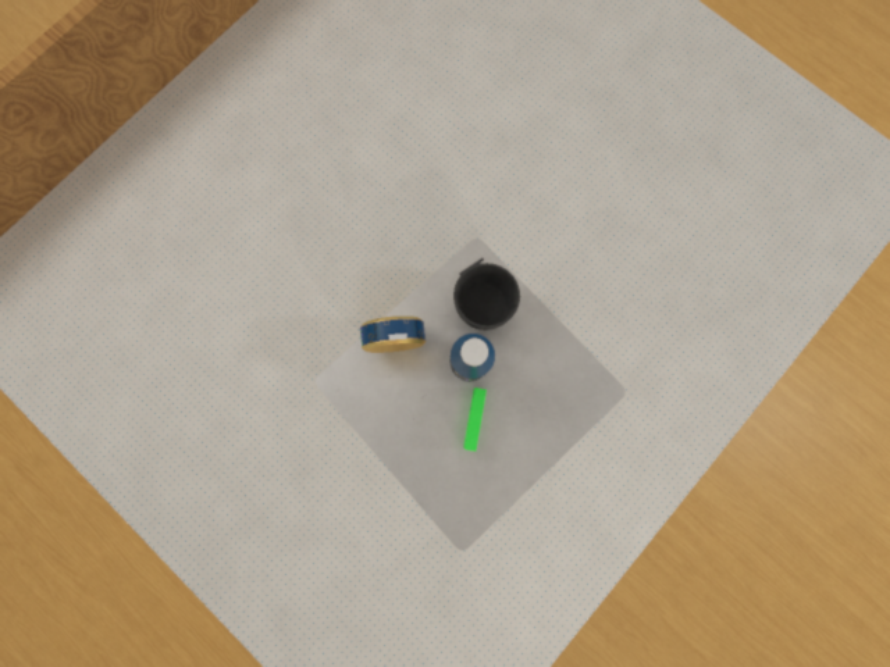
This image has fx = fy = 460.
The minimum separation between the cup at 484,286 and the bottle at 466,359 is 1.3 centimetres.
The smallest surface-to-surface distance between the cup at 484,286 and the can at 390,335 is 4.5 centimetres.
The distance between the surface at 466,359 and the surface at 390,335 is 10.9 centimetres.
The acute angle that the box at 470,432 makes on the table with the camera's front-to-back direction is 13°.
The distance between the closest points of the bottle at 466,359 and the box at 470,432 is 0.9 centimetres.
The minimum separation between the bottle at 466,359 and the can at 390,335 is 3.6 centimetres.
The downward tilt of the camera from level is 81°.
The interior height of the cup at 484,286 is 5.7 centimetres.
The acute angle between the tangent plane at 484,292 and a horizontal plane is 0°.
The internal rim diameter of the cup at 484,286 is 8.0 centimetres.
